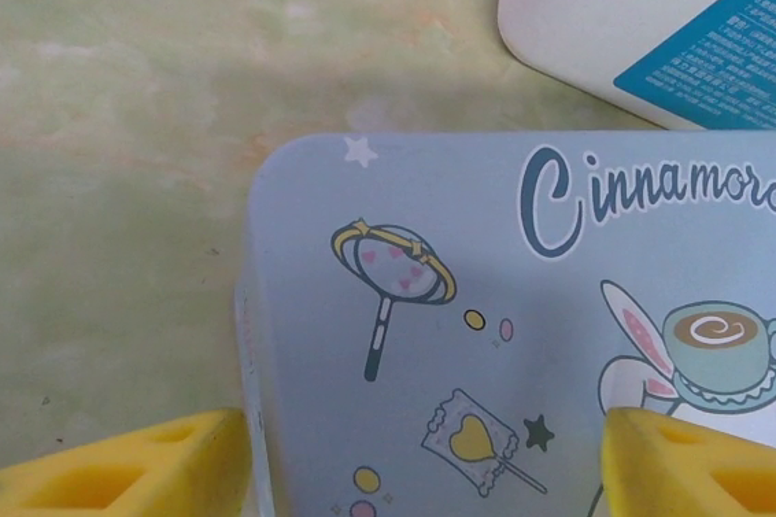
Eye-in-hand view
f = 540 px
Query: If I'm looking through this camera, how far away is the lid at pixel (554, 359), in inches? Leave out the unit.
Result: 3.9
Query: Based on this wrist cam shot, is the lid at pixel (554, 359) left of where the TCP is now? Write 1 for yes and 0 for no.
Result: 0
